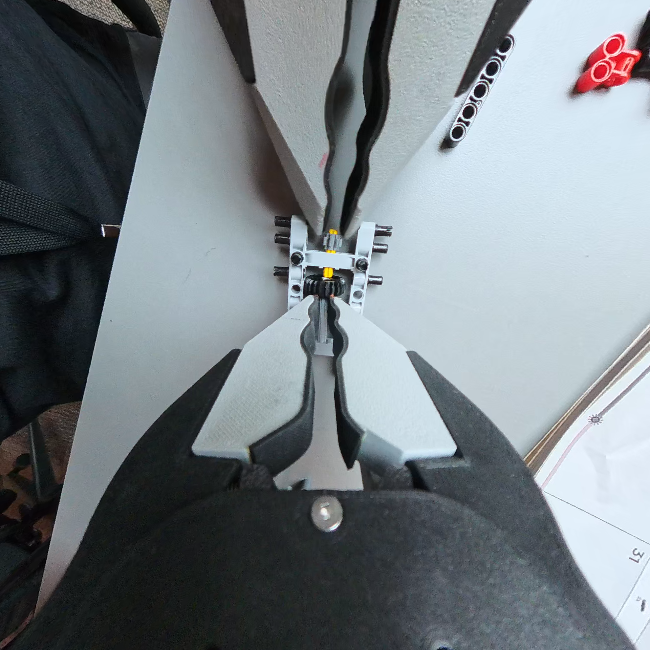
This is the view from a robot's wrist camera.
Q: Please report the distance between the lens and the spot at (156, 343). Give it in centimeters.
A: 17.9
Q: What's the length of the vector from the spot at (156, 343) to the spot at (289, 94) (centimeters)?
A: 16.3
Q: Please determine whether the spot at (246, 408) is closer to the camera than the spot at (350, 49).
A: Yes
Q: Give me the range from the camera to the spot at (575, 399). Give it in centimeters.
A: 15.0
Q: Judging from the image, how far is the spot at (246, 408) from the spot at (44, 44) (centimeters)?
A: 26.3
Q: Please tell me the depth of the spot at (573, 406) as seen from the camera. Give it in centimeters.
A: 15.1
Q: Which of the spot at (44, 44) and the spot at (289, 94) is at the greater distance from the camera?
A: spot at (44, 44)
